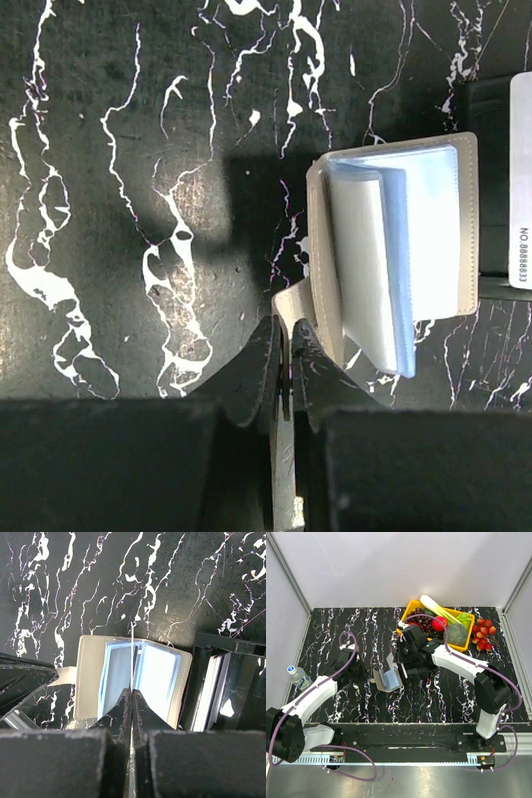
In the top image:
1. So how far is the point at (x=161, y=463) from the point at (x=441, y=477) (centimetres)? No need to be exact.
2 cm.
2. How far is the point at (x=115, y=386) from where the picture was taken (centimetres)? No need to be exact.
22 cm.
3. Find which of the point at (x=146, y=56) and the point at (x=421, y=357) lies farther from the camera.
The point at (x=421, y=357).
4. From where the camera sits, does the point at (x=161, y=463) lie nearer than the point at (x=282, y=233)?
Yep.
